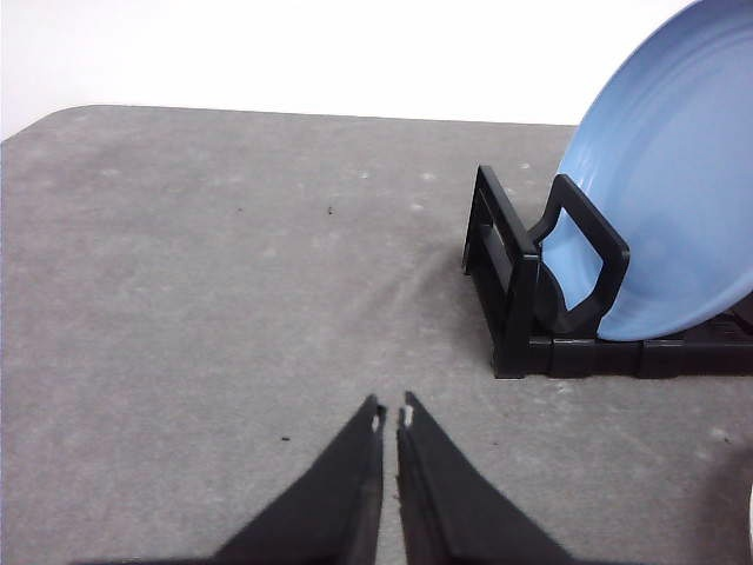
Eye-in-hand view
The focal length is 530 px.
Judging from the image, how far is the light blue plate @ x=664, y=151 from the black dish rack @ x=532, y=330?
5.6 inches
